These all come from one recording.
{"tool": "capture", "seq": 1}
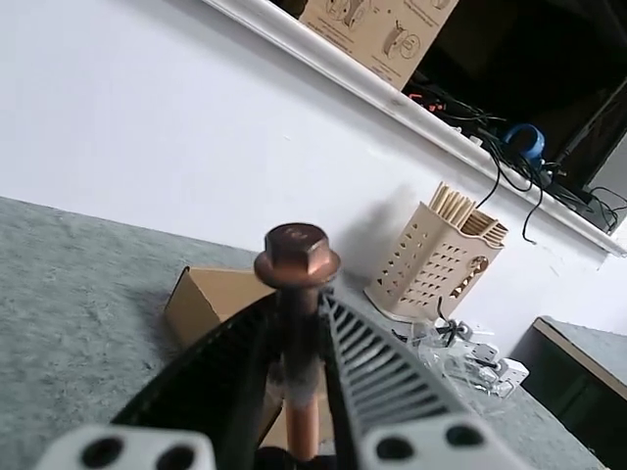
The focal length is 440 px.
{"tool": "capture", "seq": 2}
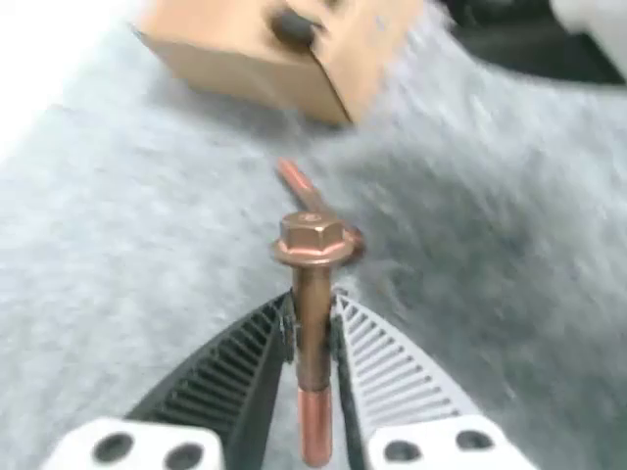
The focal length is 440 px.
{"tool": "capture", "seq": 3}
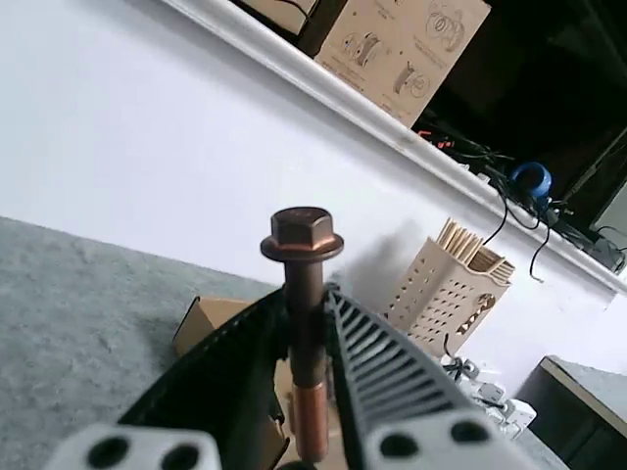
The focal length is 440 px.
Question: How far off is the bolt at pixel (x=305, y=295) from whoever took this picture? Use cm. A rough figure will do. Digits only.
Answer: 12

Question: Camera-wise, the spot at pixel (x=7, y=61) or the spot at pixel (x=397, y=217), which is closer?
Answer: spot at pixel (x=7, y=61)

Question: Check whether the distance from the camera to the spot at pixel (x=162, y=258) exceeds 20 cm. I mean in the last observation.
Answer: Yep.

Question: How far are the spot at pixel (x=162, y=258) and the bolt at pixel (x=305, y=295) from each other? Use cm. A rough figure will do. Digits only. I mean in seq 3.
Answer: 41

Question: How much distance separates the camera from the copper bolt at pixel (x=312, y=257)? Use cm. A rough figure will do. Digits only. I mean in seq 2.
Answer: 11

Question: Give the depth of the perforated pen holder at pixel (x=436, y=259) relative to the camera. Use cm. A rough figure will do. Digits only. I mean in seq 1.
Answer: 61

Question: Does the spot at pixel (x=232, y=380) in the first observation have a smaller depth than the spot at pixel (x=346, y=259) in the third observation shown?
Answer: Yep.

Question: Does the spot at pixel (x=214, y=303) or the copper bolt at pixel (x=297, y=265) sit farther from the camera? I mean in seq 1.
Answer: spot at pixel (x=214, y=303)

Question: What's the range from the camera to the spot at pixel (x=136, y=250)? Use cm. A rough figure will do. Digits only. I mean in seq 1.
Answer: 44

